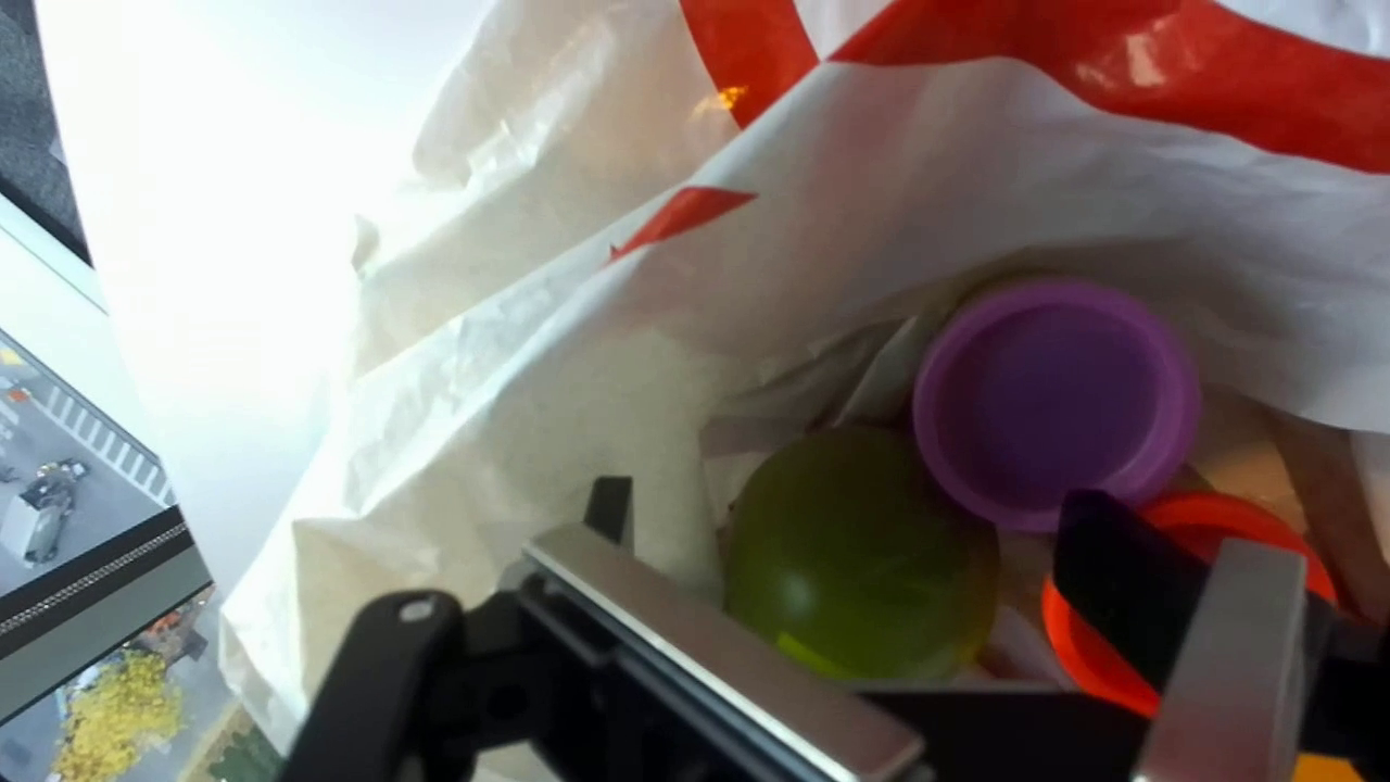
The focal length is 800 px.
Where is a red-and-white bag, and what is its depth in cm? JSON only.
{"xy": [978, 162], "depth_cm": 14.9}
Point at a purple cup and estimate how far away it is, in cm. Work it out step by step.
Position in the image: (1053, 401)
Opposite edges: (1014, 283), (1081, 489)
Apparent size = √((1081 − 1014)² + (489 − 283)²) = 217 px
Real size ≈ 4.2 cm
Distance = focal length × real size ÷ apparent size = 800 × 4.2 ÷ 217 = 15.5 cm
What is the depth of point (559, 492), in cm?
15.4
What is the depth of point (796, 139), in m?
0.123
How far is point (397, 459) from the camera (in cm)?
14.8
